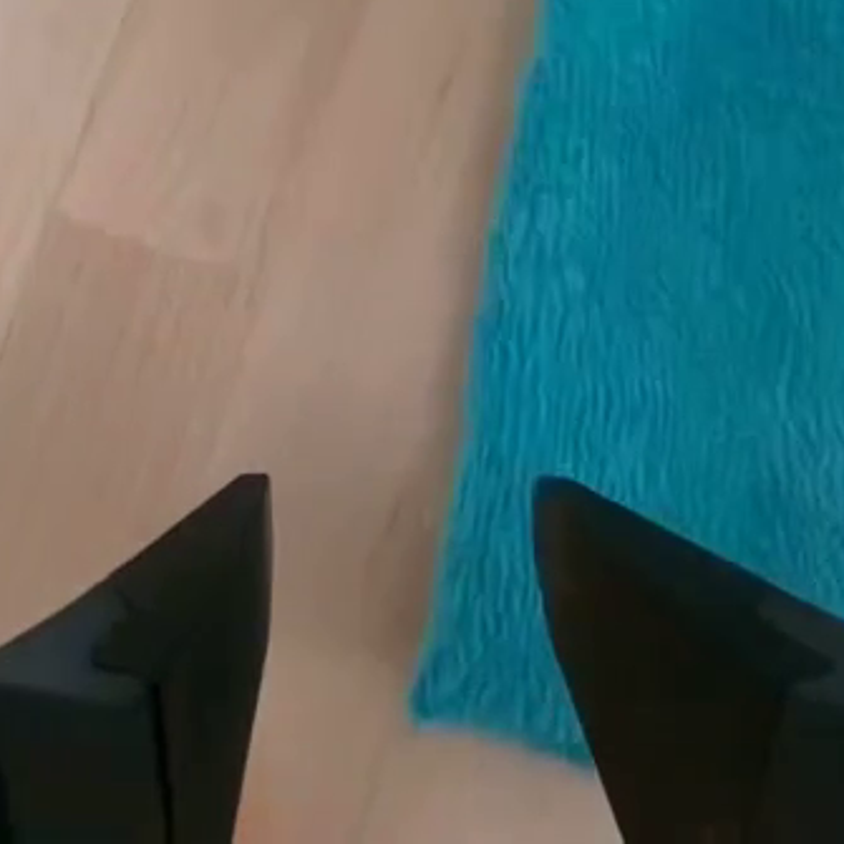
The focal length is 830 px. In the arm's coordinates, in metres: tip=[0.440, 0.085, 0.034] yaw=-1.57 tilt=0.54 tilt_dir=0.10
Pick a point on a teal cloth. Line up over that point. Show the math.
Teal cloth: at (797, 348)
Spot straight below the gripper: (388, 533)
Gap right in the image ≈ 0.074 m
Gap up in the image ≈ 0.033 m
Image right, in the arm's axes = (cos(yaw), sin(yaw)) = (cos(-1.57), sin(-1.57)) = (0.001, -1.000)
Image up, in the arm's axes = (-sin(yaw), cos(yaw)) = (1.000, 0.001)
Move = gap right × image right + gap up × image up = 0.074 × (0.001, -1.000) + 0.033 × (1.000, 0.001) = (0.033, -0.074) m
Goal = tip + move = (0.440, 0.085) + (0.033, -0.074) = (0.473, 0.011) m
Distance to move = √(0.033² + (-0.074)²) = 0.081 m
Lined up before the move (within 0.02 m)? 0.081 ≥ 0.02, so no
